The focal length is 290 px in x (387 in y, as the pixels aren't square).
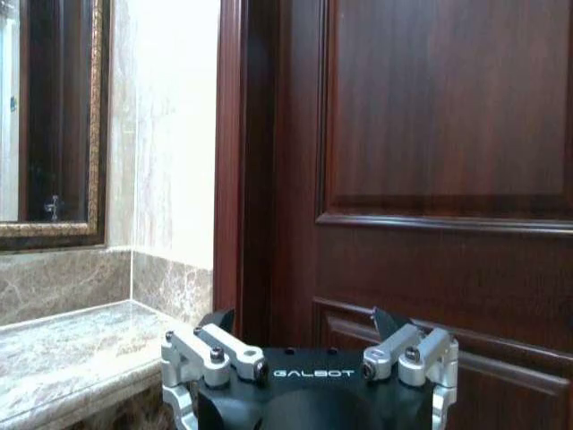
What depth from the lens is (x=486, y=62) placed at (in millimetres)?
461

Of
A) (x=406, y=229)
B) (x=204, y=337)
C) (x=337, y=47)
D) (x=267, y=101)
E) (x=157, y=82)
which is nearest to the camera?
(x=204, y=337)

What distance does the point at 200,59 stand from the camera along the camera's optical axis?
2.409ft

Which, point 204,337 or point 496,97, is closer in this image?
point 204,337

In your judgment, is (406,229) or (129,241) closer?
(406,229)

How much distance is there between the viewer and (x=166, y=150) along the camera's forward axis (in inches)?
31.88

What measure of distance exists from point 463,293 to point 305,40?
1.666 feet

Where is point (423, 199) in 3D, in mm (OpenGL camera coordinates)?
(241, 26, -515)

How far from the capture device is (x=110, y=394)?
0.486m

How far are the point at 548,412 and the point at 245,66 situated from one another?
685mm

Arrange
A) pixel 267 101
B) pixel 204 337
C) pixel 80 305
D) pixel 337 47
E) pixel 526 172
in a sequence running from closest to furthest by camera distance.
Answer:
1. pixel 204 337
2. pixel 526 172
3. pixel 337 47
4. pixel 267 101
5. pixel 80 305

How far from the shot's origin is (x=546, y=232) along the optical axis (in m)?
0.416

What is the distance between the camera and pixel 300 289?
2.184ft

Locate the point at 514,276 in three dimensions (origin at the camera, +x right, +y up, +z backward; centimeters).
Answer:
(34.4, -6.6, -43.8)

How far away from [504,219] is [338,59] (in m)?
0.382

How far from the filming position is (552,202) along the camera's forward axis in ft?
1.355

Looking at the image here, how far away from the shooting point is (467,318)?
47.4cm

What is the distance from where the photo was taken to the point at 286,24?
697 millimetres

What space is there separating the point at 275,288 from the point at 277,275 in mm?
24

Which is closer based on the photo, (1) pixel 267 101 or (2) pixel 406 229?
(2) pixel 406 229

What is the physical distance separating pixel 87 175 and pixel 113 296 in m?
0.265

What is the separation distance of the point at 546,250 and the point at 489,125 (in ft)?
0.527

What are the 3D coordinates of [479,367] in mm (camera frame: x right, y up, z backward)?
(309, -180, -464)
